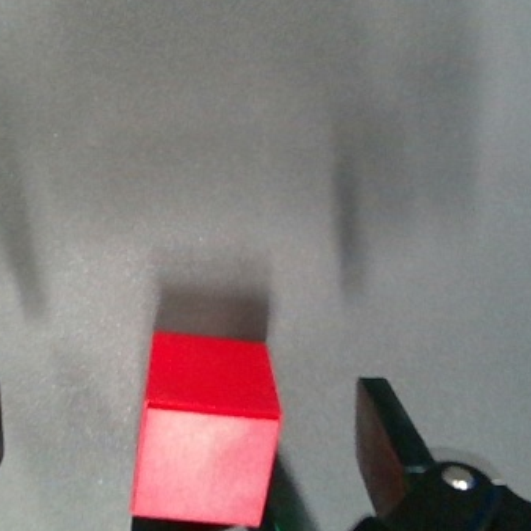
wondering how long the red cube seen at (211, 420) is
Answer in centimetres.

4.9 cm or so.

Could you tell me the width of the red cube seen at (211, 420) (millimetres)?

About 33 mm.

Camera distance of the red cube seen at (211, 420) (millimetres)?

Approximately 145 mm.

